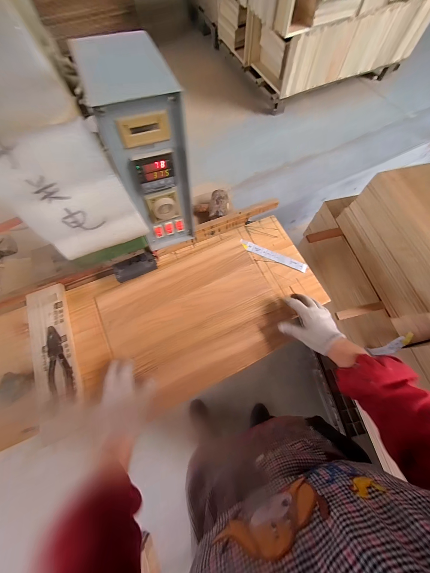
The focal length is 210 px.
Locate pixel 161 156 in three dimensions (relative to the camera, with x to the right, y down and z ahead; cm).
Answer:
(-6.2, -15.2, 24.2)

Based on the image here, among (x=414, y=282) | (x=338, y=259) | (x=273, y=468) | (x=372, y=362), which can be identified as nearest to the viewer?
(x=273, y=468)

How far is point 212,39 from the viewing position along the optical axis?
1737 millimetres

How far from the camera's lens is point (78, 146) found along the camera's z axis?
20.0 cm

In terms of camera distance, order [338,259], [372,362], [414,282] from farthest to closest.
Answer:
[338,259]
[414,282]
[372,362]

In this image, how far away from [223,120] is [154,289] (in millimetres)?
1606

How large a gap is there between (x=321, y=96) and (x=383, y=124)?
491 millimetres

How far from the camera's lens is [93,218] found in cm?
26.3

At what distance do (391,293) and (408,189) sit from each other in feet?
1.028

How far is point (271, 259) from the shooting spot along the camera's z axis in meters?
0.606

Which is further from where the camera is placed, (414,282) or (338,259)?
(338,259)

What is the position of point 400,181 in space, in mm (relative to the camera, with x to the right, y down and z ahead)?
(552, -313, 615)

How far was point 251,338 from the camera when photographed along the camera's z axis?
1.636ft

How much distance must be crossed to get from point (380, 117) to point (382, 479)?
6.523 ft

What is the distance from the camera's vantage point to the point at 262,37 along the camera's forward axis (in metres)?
1.369

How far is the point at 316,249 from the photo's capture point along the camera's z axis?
985 millimetres

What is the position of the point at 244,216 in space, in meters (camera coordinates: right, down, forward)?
(0.091, -0.215, 0.632)

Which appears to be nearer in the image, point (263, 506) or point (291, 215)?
point (263, 506)

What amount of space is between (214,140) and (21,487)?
2.428 m

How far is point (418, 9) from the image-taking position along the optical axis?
1.255m

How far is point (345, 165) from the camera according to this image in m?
1.338

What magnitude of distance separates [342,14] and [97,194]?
1.799 meters

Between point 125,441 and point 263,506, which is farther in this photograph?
point 125,441
